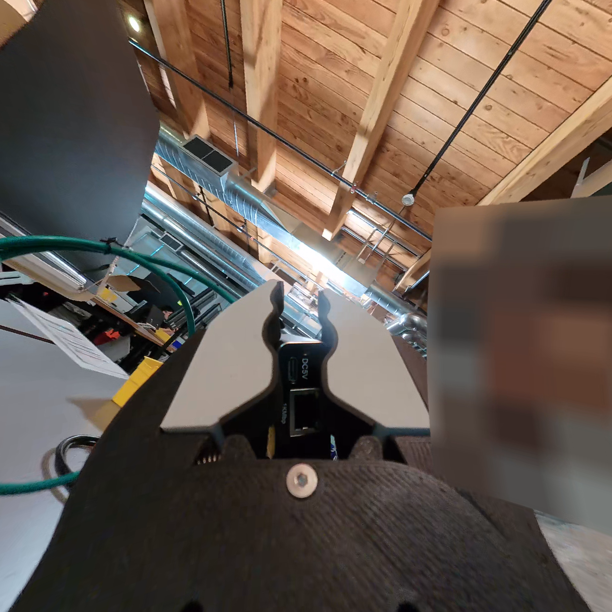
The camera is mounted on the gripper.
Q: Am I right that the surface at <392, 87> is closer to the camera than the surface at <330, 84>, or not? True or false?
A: true
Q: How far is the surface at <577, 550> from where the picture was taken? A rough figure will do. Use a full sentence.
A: The surface at <577, 550> appears at a camera distance of 21 cm.
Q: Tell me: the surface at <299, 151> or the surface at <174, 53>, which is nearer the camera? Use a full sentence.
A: Comparing how far the surface at <299, 151> and the surface at <174, 53> are from the camera, the nearer is the surface at <299, 151>.
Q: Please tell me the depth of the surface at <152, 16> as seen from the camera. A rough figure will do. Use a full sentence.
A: From the look of it, the surface at <152, 16> is 258 cm from the camera.
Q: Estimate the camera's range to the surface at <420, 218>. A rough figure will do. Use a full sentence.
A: The distance between the lens and the surface at <420, 218> is 291 cm.
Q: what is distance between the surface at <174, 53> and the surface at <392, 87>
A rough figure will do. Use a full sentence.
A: Going straight from the surface at <174, 53> to the surface at <392, 87> covers 263 cm.
